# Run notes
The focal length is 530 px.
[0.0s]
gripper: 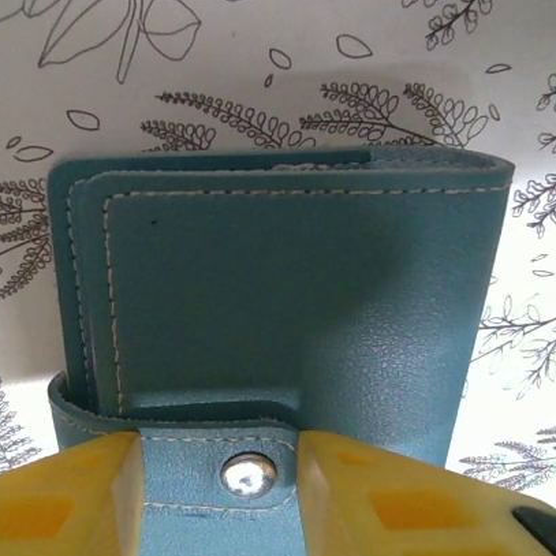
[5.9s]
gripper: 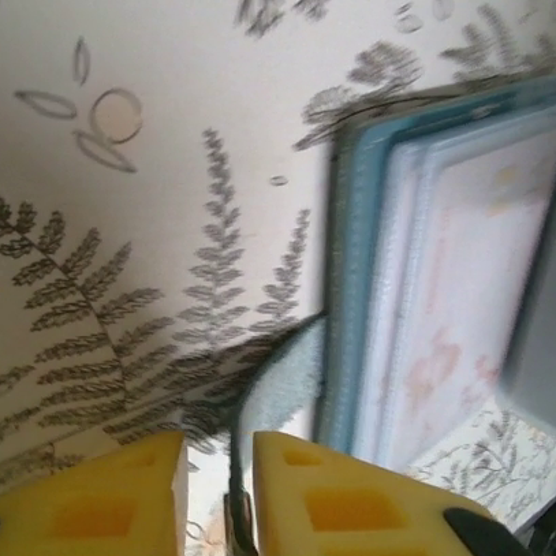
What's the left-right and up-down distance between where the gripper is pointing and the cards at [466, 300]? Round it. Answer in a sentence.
For a straight-on approach to the cards at [466, 300], shift the end effector 6 cm right and 1 cm up.
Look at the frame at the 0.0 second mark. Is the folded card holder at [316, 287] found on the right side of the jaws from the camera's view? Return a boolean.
True
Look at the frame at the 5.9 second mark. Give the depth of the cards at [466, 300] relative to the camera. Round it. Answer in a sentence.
By my estimate, the cards at [466, 300] are 13 cm from the camera.
